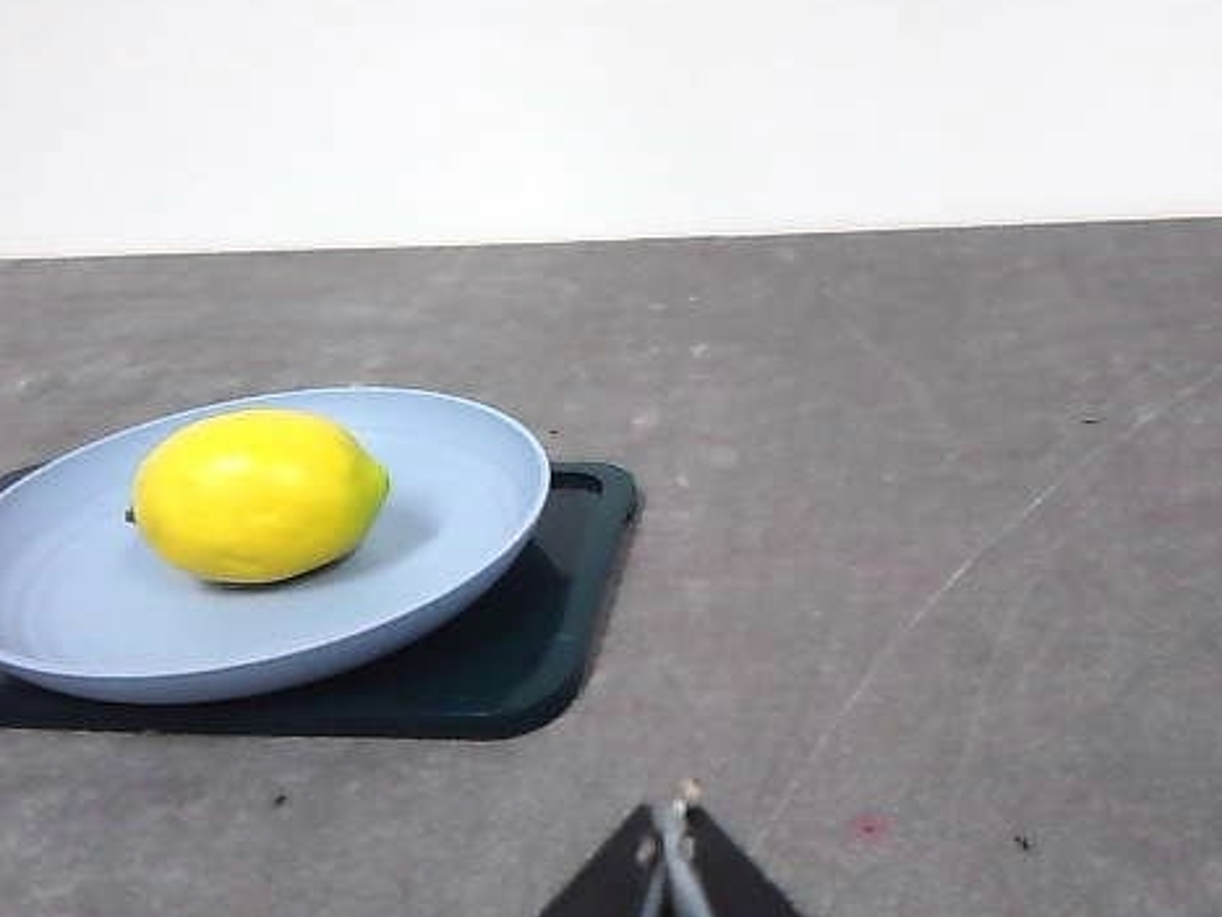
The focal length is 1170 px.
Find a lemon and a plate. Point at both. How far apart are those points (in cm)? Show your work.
Lemon: at (257, 495), depth ~ 37.1 cm
Plate: at (74, 612), depth ~ 39.6 cm
Offset across the image ~ 7.8 cm
Depth offset = 39.6 - 37.1 = 2.5 cm
Total distance = sqrt(offset across the image**2 + depth offset**2) = sqrt(7.8**2 + 2.5**2) = 8.2 cm
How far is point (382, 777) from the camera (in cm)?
33.3
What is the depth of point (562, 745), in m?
0.34
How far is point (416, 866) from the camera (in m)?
0.30
